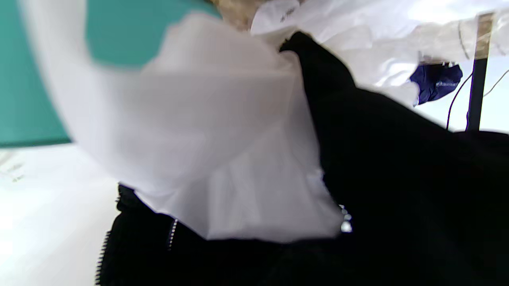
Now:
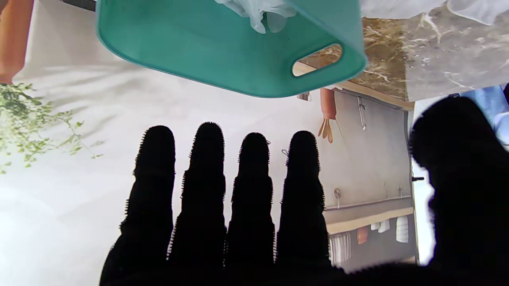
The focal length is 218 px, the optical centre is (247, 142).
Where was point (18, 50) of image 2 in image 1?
out of view
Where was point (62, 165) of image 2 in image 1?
out of view
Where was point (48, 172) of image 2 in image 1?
out of view
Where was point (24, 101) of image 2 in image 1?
out of view
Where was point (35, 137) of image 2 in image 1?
out of view
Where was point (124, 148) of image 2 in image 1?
[42, 165]
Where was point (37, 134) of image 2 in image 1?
out of view
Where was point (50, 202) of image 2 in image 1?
out of view
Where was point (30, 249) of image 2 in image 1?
out of view
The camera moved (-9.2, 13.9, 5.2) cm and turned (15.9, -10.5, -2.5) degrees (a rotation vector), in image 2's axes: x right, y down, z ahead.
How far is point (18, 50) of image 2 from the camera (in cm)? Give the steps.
Same point in image 1: out of view, so can't triangulate
Depth by eye ≈ 32.6 cm
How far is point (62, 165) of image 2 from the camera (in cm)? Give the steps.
Same point in image 1: out of view, so can't triangulate
Depth by eye ≈ 35.0 cm
